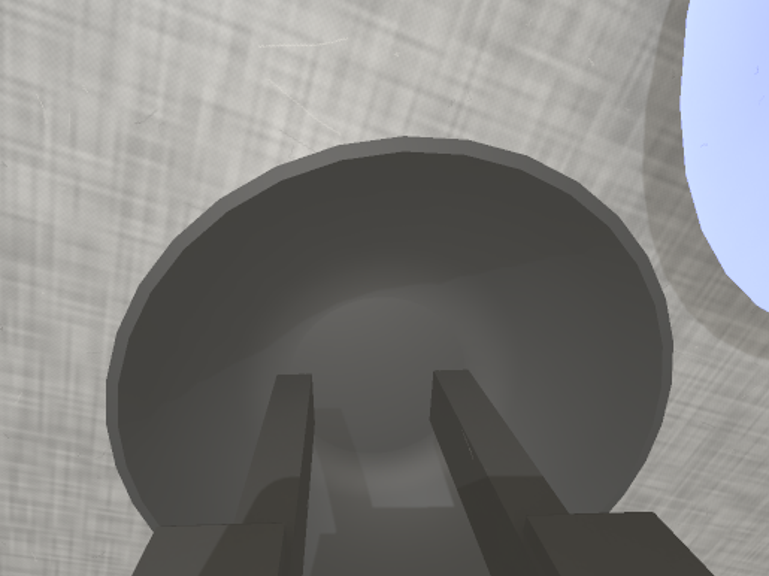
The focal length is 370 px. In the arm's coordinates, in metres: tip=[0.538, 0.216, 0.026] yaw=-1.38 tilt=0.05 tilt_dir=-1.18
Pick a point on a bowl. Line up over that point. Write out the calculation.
Bowl: pixel (371, 332)
Where the gripper would land: (362, 359)
Gap right in the picture ≈ 0.003 m
Gap up in the picture ≈ 0.011 m
Picture right, in the arm's axes = (cos(yaw), sin(yaw)) = (cos(-1.38), sin(-1.38)) = (0.190, -0.982)
Picture up, in the arm's axes = (-sin(yaw), cos(yaw)) = (0.982, 0.190)
Move = gap right × picture right + gap up × picture up = 0.003 × (0.190, -0.982) + 0.011 × (0.982, 0.190) = (0.011, -0.001) m
Target = tip + move = (0.538, 0.216) + (0.011, -0.001) = (0.549, 0.215) m
Distance to move = √(0.011² + (-0.001)²) = 0.011 m
Lined up before moving (within 0.02 m)? 0.011 < 0.02, so yes
